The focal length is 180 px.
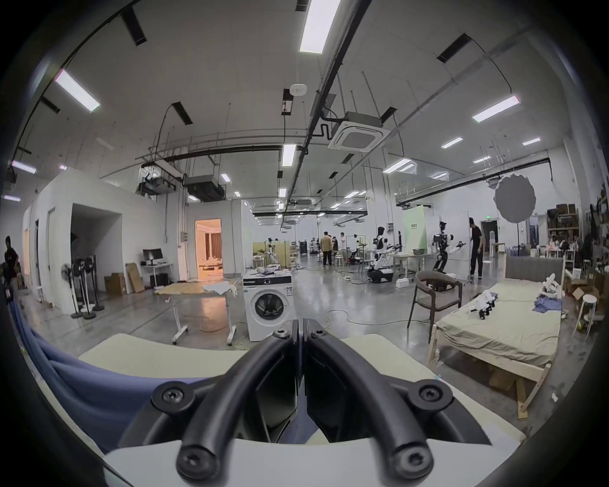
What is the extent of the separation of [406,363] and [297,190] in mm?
9417

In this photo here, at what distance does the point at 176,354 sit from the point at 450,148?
10.620 metres

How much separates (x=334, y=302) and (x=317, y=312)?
619 mm

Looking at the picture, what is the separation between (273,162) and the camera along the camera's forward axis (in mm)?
8113

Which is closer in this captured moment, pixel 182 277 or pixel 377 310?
pixel 377 310

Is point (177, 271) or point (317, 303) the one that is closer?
point (317, 303)

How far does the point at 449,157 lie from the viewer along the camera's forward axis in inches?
262.34

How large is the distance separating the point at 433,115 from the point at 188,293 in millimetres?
8047

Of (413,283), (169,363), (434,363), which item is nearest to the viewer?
(169,363)

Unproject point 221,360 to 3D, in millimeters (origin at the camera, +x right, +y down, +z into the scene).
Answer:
(-473, 664, 820)

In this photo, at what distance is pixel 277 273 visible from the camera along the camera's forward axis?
218.2cm

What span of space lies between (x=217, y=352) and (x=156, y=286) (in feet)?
18.217

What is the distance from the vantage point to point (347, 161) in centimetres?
820.6

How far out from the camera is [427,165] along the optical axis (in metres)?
7.827

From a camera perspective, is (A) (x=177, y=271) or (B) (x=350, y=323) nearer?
(B) (x=350, y=323)

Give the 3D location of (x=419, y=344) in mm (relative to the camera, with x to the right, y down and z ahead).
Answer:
(1314, 1156, 1578)

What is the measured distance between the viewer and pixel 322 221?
29.175ft

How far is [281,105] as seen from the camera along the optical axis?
14.295 feet

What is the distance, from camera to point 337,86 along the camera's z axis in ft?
11.742

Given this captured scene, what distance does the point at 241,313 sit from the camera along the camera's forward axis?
3052 millimetres

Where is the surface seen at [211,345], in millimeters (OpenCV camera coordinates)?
(-1168, 1272, 1837)

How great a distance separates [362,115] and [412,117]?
5.642 feet

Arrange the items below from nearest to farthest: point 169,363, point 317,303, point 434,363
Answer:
point 169,363 → point 434,363 → point 317,303
